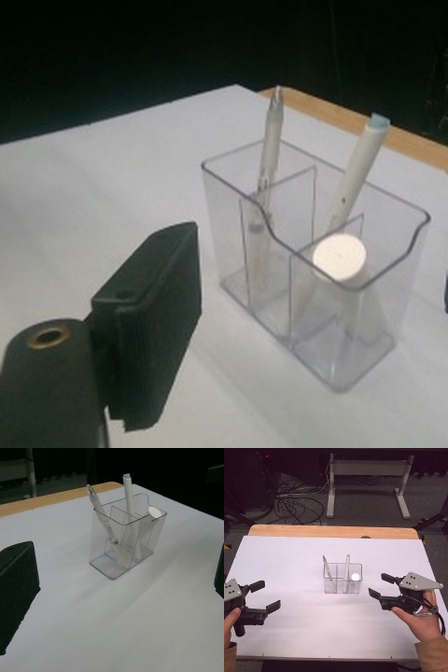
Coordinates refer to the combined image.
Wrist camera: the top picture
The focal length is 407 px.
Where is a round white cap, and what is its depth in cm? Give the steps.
Position in the image: (338, 258)
Edge pixels: (324, 271), (357, 238)
Size in the image = √((357 − 324)² + (271 − 238)²) = 47 px
Real size ≈ 2.4 cm
Distance = focal length × real size / size in the image = 407 × 2.4 / 47 = 20.8 cm
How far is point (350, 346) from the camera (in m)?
0.209
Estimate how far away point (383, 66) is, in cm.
157.2
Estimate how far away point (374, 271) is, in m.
0.249
